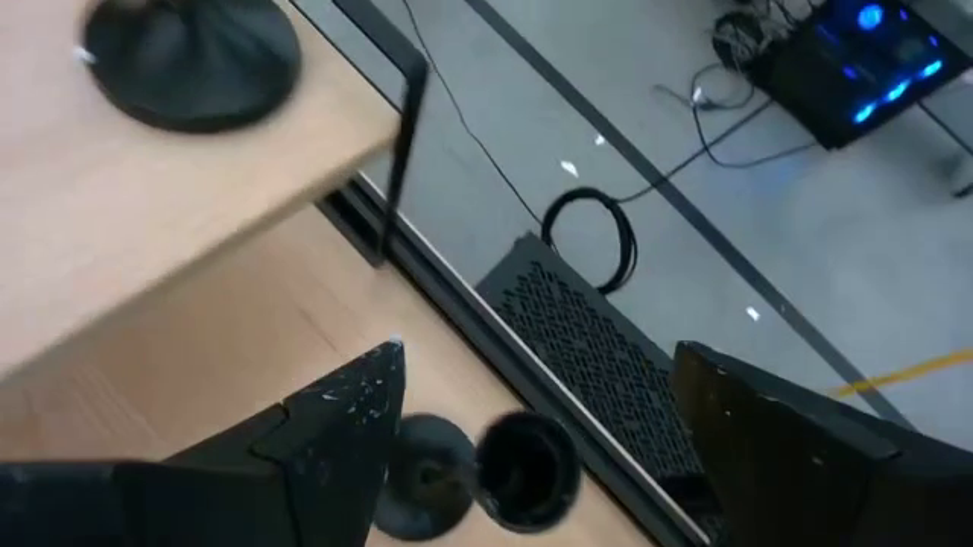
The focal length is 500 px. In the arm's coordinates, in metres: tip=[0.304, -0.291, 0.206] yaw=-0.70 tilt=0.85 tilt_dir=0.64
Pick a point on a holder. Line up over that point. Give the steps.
Holder: at (455, 471)
Going straight down, the gripper lands at: (420, 457)
Offset right in the picture ≈ 0.019 m
Offset up in the picture ≈ -0.007 m
Picture right, in the arm's axes = (cos(yaw), sin(yaw)) = (cos(-0.70), sin(-0.70)) = (0.765, -0.644)
Picture up, in the arm's axes = (-sin(yaw), cos(yaw)) = (0.644, 0.765)
Move = offset right × picture right + offset up × picture up = 0.019 × (0.765, -0.644) + (-0.007) × (0.644, 0.765) = (0.010, -0.018) m
Goal = tip + move = (0.304, -0.291) + (0.010, -0.018) = (0.314, -0.309) m
Length of the move = √(0.010² + (-0.018)²) = 0.021 m
Already lined up (within 0.02 m)? 0.021 ≥ 0.02, so no
